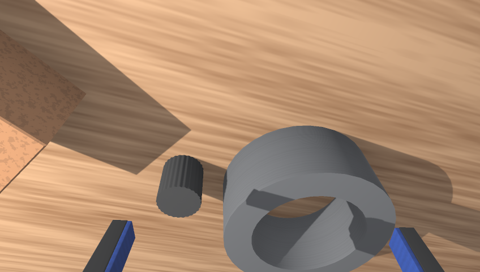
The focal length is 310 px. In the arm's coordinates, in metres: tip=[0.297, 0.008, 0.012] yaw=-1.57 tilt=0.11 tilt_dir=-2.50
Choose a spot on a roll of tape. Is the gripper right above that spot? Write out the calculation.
Roll of tape: pixel (294, 176)
Spot straight below the gripper: (246, 115)
Error right in the picture ≈ 0.023 m
Error up in the picture ≈ -0.010 m
Picture right, in the arm's axes = (cos(yaw), sin(yaw)) = (cos(-1.57), sin(-1.57)) = (0.001, -1.000)
Picture up, in the arm's axes = (-sin(yaw), cos(yaw)) = (1.000, 0.001)
Move = error right · picture right + error up · picture up = 0.023 · (0.001, -1.000) + (-0.010) · (1.000, 0.001) = (-0.010, -0.023) m
New position = tip + move = (0.297, 0.008) + (-0.010, -0.023) = (0.287, -0.015) m
Distance to move = √((-0.010)² + (-0.023)²) = 0.025 m
Lined up (within 0.02 m)? 0.025 ≥ 0.02, so no
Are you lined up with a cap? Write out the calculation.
Cap: pixel (180, 186)
Spot straight below the gripper: (246, 115)
Error right in the picture ≈ -0.043 m
Error up in the picture ≈ -0.032 m
Picture right, in the arm's axes = (cos(yaw), sin(yaw)) = (cos(-1.57), sin(-1.57)) = (0.001, -1.000)
Picture up, in the arm's axes = (-sin(yaw), cos(yaw)) = (1.000, 0.001)
Move = error right · picture right + error up · picture up = -0.043 · (0.001, -1.000) + (-0.032) · (1.000, 0.001) = (-0.032, 0.043) m
New position = tip + move = (0.297, 0.008) + (-0.032, 0.043) = (0.265, 0.051) m
Distance to move = √((-0.032)² + 0.043²) = 0.054 m
Lined up (within 0.02 m)? 0.054 ≥ 0.02, so no
